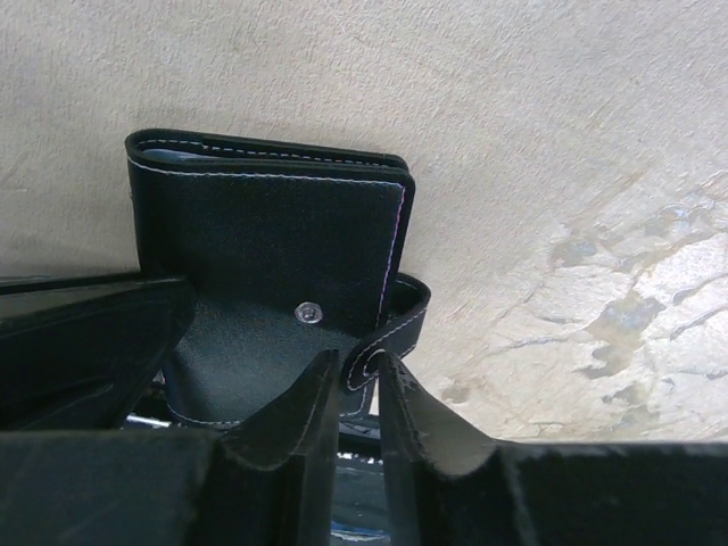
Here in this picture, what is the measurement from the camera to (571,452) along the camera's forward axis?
0.033m

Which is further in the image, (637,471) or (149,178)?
(149,178)

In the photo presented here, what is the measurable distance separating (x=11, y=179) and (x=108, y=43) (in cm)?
5.1

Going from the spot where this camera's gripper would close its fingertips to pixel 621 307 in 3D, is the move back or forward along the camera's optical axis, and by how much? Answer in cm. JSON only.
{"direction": "forward", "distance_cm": 4.2}

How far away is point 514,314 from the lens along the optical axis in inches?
7.38

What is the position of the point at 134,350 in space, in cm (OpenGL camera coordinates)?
(-6.2, -2.1, -13.2)

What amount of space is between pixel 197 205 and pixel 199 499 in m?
0.110

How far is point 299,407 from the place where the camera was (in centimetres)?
9.5

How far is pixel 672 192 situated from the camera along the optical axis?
0.160 m

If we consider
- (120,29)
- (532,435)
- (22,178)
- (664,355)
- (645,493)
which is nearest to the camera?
(645,493)

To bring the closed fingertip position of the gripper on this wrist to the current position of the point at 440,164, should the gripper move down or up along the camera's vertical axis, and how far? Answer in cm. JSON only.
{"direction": "up", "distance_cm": 6.0}

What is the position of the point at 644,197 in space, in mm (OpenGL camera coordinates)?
(91, 25, -160)

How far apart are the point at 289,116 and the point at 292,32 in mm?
21

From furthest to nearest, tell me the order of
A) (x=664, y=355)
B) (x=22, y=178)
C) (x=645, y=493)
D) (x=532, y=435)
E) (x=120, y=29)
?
(x=532, y=435) → (x=664, y=355) → (x=22, y=178) → (x=120, y=29) → (x=645, y=493)

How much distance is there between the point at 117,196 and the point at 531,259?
13.4 cm

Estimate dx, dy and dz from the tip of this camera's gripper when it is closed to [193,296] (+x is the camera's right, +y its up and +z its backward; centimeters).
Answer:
(-5.0, 2.1, -0.2)

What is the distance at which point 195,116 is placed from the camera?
132 millimetres

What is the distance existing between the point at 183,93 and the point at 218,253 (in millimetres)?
43

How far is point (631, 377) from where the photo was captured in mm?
218

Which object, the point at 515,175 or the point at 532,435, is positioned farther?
the point at 532,435

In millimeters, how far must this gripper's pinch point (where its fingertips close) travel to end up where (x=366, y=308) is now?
20

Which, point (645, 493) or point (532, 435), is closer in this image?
point (645, 493)

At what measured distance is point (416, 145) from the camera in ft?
0.466

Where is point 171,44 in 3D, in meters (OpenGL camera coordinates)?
(-0.047, 0.056, -0.121)

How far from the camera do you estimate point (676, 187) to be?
15.8 centimetres

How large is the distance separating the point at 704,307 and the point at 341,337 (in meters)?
0.146

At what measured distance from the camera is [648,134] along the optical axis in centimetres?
14.6
